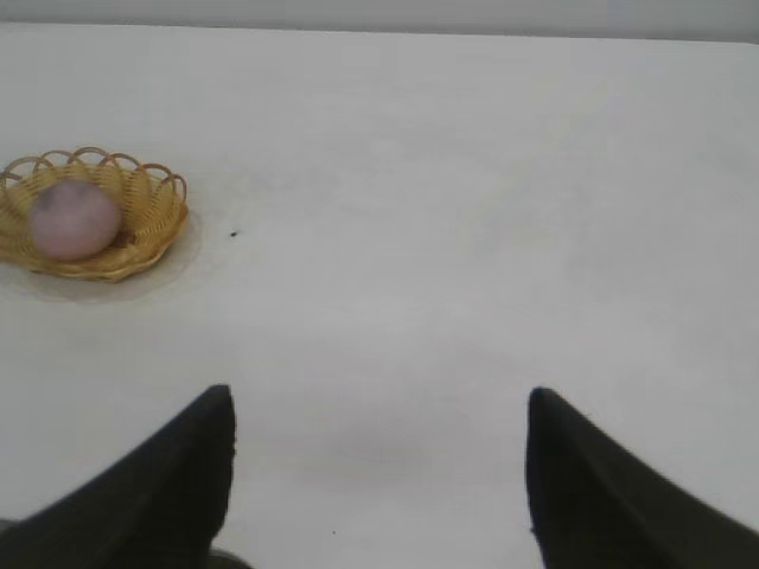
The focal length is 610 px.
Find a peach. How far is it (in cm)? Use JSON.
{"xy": [74, 219], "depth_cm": 39.5}
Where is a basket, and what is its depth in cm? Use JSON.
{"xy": [154, 219], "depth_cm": 42.9}
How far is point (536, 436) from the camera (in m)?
0.113
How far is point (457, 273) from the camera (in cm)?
40.2
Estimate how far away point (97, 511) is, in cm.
7.7
